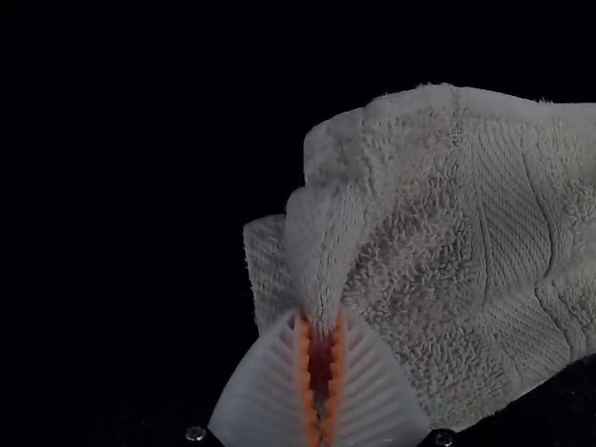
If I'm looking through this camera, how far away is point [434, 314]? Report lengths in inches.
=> ~6.1 inches
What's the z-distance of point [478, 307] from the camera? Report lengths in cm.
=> ~15.7 centimeters
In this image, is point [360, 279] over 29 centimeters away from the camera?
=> no
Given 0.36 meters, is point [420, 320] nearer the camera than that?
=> yes
